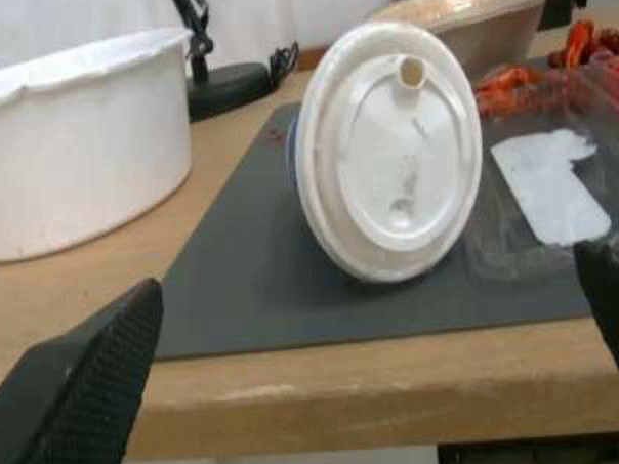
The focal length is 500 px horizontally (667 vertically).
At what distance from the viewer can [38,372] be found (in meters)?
0.09

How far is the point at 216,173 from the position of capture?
45.3 centimetres

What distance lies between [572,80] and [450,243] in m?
0.20

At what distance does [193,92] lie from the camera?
640mm

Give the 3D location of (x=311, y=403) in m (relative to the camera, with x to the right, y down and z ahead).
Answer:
(0.001, 0.053, 0.206)

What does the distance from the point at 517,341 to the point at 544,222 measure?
0.07m

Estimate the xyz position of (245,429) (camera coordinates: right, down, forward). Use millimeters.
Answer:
(-28, 64, 217)

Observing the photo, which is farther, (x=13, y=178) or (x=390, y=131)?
(x=13, y=178)

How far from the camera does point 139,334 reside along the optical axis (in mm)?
109

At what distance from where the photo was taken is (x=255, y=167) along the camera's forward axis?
44.2 centimetres

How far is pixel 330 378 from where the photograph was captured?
8.25 inches

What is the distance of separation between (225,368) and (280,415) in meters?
0.03

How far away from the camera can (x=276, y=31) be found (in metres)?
0.80

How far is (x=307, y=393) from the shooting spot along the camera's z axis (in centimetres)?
20.6

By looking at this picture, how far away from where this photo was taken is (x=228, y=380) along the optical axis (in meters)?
0.22

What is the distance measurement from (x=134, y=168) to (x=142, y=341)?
0.963 feet

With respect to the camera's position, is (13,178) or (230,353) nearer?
(230,353)

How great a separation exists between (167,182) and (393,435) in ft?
0.92

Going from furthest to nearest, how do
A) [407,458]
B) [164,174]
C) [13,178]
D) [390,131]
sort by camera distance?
1. [407,458]
2. [164,174]
3. [13,178]
4. [390,131]

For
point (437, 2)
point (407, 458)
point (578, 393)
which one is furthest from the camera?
point (407, 458)

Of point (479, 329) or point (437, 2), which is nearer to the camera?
point (479, 329)

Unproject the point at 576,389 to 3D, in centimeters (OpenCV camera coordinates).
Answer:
(10.0, 4.4, 18.3)

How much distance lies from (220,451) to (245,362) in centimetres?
3.1
